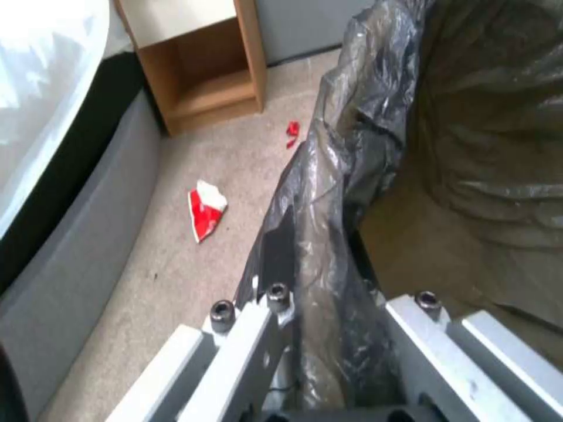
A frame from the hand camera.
Pick the nearer of pixel column 111, row 206 and pixel column 35, row 252. Use a full sentence.
Between pixel column 111, row 206 and pixel column 35, row 252, the one closer to the camera is pixel column 35, row 252.
Compare the depth of pixel column 311, row 64 and pixel column 254, row 181. Which is farther? Use a full sentence.
Ranking pixel column 311, row 64 and pixel column 254, row 181 by depth, the farther comes out as pixel column 311, row 64.
At what distance from the camera does pixel column 208, row 85 appear? Tell me briefly.
Pixel column 208, row 85 is at a depth of 125.7 centimeters.
